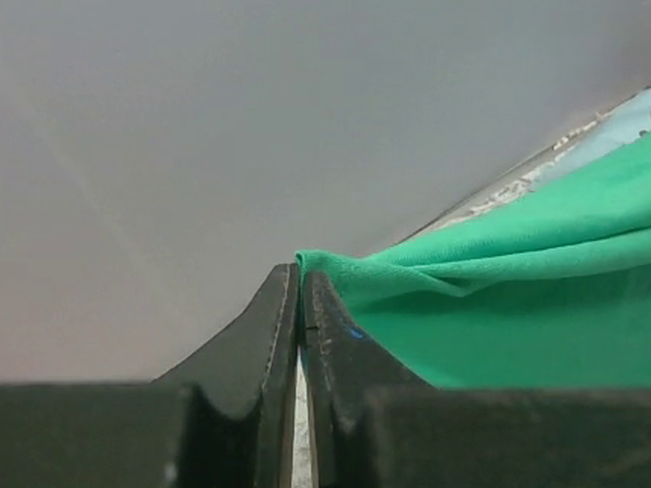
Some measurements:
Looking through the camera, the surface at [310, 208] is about 636mm away.
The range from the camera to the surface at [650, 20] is 714mm.
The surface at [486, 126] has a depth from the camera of 689mm.
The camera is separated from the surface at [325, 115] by 578mm.
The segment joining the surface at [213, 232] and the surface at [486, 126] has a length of 337mm.
